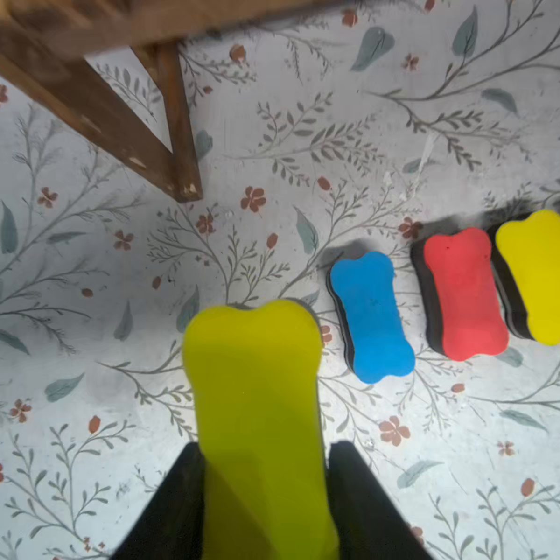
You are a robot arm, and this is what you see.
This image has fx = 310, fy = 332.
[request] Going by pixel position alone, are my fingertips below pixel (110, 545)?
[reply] no
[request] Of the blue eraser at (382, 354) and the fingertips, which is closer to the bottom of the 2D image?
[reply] the fingertips
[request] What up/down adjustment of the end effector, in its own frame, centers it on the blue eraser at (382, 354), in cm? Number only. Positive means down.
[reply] 3.0
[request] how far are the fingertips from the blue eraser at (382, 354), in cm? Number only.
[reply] 11.1
